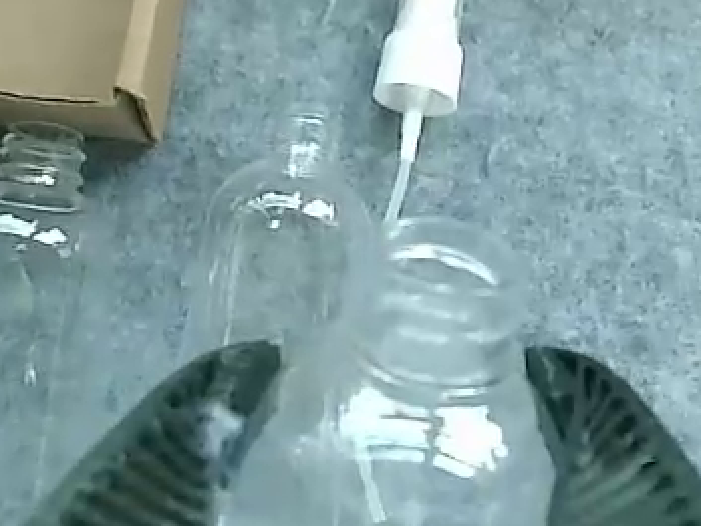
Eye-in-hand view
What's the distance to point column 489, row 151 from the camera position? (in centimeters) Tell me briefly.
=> About 25.2 cm.
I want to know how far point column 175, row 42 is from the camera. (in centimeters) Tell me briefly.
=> That's 24.6 cm.
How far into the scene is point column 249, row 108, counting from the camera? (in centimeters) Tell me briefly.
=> About 25.2 cm from the camera.
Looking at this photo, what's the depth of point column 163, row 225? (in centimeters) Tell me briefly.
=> It's 24.7 cm away.
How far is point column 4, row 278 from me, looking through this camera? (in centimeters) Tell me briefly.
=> Depth: 24.3 cm.
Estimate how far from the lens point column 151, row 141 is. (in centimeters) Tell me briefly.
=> About 24.6 cm.
